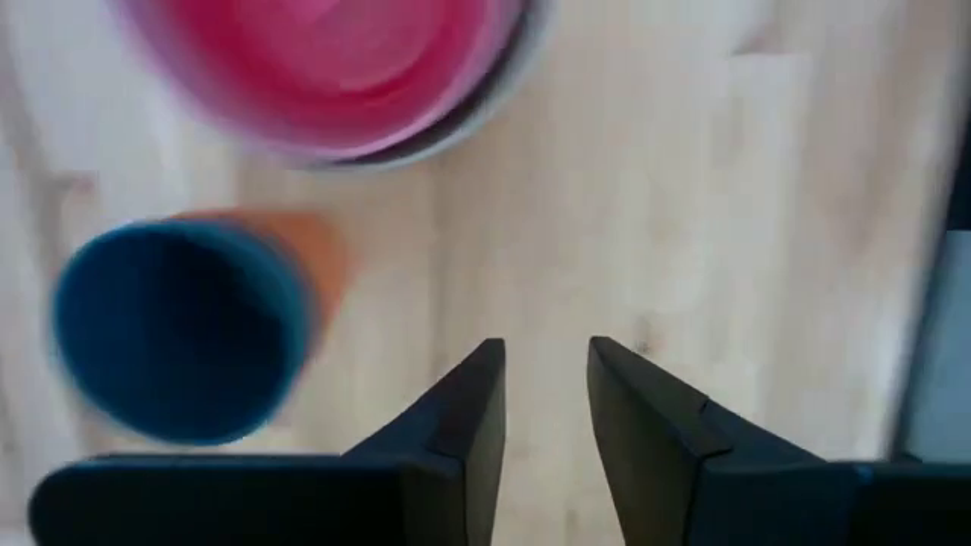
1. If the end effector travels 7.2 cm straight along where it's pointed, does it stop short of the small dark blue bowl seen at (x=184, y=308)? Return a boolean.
true
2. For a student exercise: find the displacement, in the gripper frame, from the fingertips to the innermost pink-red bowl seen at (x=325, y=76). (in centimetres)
left 9.1 cm, then up 6.7 cm, then forward 16.1 cm
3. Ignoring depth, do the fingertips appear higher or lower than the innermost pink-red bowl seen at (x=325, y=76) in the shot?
lower
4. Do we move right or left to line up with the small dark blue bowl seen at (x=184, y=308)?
left
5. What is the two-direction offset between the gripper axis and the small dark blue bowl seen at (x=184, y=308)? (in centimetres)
left 14.5 cm, then down 3.0 cm
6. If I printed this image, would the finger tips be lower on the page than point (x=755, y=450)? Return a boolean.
false
